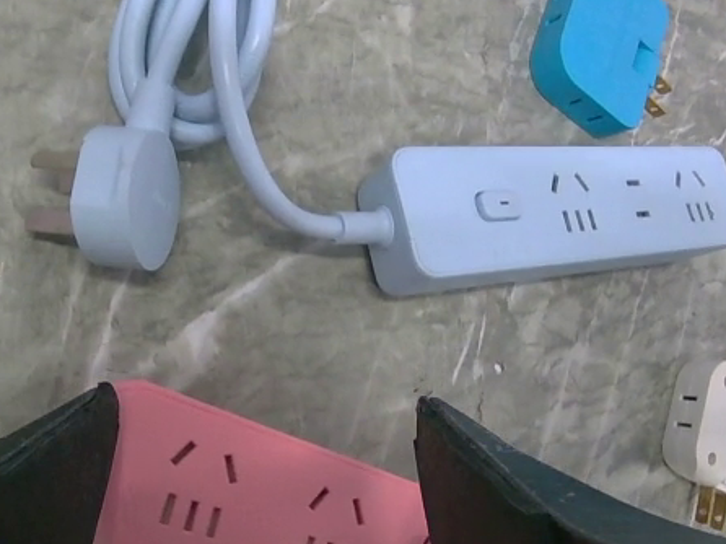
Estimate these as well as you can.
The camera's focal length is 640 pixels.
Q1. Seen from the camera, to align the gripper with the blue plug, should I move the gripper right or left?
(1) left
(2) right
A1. 2

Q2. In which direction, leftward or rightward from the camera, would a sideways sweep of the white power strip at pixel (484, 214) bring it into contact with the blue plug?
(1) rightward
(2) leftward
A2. 1

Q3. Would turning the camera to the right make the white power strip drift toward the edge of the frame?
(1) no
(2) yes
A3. 1

